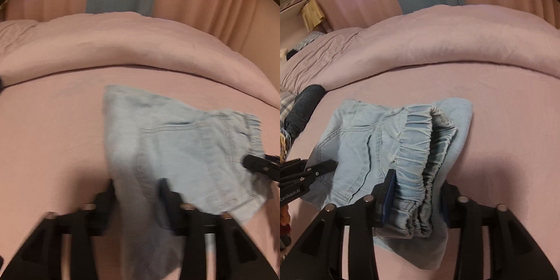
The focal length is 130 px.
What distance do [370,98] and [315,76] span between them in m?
0.525

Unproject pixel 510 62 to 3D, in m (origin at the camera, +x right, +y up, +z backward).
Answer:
(0.177, 0.149, -0.175)

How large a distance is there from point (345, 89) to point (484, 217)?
44.1 cm

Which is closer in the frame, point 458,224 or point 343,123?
point 458,224

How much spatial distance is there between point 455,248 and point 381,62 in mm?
365

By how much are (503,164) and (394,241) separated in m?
0.134

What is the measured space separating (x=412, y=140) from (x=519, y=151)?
0.394ft

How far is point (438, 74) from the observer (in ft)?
0.741

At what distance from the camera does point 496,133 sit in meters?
0.137

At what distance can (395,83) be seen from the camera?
0.253m

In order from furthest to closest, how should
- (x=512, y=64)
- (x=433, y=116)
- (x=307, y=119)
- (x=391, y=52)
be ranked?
(x=307, y=119) > (x=391, y=52) > (x=512, y=64) > (x=433, y=116)

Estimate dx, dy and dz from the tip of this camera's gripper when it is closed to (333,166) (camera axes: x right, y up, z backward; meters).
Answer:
(-0.124, 0.000, -0.030)

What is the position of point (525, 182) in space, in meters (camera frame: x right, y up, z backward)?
(0.110, -0.044, -0.099)

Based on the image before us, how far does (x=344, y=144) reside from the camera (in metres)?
0.175

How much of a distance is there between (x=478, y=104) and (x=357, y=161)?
0.181 metres

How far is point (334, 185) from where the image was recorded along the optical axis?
15.1 cm

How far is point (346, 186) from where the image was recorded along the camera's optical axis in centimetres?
14.6

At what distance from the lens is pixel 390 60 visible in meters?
0.260

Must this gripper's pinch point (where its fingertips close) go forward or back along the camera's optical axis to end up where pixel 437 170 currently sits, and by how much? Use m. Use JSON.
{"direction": "back", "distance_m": 0.022}

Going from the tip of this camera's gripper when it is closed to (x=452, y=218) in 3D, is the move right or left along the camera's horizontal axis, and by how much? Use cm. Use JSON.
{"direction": "right", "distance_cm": 2.2}

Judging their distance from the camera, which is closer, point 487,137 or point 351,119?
point 487,137

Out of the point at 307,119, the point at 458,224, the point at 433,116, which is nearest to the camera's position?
the point at 458,224

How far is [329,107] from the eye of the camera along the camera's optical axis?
0.315 metres

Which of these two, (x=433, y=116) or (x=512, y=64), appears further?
(x=512, y=64)

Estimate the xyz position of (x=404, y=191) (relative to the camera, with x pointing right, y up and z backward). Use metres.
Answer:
(-0.011, -0.040, -0.096)

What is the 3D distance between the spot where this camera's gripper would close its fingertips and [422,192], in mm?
32

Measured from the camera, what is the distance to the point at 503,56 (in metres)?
0.172
